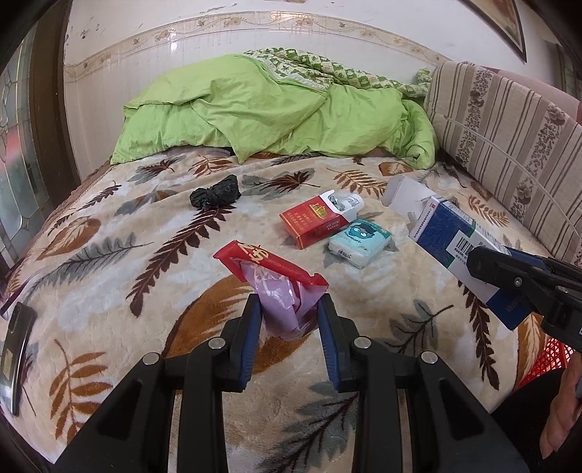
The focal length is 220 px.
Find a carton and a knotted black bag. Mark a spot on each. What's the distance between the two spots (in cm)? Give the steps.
Carton: at (447, 233), depth ≈ 11.4 cm
Knotted black bag: at (216, 197), depth ≈ 32.2 cm
Difference across the image ≈ 21.9 cm
Depth difference = 32.2 − 11.4 = 20.8 cm
Total distance = √(difference across the image² + depth difference²) = √(21.9² + 20.8²) = 30.2 cm
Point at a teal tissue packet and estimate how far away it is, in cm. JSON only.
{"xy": [360, 242], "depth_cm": 25.7}
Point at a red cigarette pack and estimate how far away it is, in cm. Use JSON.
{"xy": [315, 222], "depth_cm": 27.5}
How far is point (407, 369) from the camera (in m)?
0.064
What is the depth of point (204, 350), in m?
0.073
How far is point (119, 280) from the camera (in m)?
0.202
